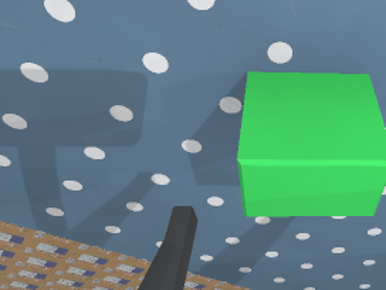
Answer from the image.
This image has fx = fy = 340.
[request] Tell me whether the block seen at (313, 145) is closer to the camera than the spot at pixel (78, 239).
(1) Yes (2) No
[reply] (1)
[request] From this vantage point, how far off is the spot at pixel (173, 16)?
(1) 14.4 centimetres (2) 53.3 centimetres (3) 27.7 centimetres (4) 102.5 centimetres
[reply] (1)
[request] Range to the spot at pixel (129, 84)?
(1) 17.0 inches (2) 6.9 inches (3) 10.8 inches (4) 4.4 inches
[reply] (2)
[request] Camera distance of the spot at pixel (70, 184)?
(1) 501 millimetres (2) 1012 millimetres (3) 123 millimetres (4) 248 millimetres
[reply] (4)
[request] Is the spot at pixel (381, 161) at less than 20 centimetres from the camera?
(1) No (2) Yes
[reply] (2)
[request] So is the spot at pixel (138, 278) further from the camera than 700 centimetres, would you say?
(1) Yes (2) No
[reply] (2)
